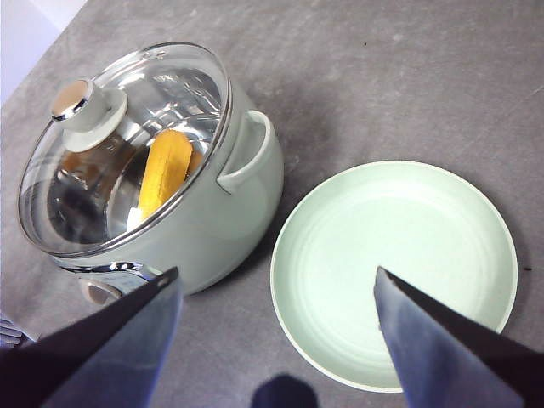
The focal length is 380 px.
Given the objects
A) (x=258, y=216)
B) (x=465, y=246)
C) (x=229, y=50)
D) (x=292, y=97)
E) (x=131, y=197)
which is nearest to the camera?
(x=465, y=246)

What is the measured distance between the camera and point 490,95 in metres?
0.388

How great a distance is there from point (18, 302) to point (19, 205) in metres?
0.233

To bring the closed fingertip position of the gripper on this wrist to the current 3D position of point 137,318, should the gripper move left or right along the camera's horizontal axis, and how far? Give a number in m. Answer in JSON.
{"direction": "left", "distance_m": 0.029}

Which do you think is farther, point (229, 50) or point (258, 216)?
point (229, 50)

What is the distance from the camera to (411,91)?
0.431 meters

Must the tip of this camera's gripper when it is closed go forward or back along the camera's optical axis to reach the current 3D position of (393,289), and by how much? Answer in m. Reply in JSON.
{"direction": "back", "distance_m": 0.036}

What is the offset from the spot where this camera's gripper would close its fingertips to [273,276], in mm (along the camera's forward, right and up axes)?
(227, -5, -44)

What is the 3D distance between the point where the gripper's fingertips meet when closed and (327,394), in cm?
23.2

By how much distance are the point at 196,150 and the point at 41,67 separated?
2.281 feet

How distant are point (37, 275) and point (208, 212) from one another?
368mm

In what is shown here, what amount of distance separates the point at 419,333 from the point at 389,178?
0.987 ft

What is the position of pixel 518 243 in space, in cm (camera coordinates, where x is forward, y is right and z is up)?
(31.3, 19.5, -3.3)

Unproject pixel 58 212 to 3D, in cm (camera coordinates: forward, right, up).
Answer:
(39.4, -22.5, -1.0)

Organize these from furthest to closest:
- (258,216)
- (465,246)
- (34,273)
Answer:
(34,273) → (258,216) → (465,246)

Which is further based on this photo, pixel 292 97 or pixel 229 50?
pixel 229 50

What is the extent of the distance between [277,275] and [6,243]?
0.502 meters

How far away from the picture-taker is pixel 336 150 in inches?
17.11

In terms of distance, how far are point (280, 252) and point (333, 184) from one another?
0.086m

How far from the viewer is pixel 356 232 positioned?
1.215 feet

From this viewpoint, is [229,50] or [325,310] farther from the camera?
[229,50]

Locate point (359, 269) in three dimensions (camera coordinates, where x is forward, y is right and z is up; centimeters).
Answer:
(35.2, 7.4, -6.2)

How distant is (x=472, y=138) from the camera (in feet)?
1.225

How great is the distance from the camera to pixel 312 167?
437 millimetres

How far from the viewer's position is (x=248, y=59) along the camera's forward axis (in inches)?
23.13

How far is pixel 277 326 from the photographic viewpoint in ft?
1.196

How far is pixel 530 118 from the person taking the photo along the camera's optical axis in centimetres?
35.8
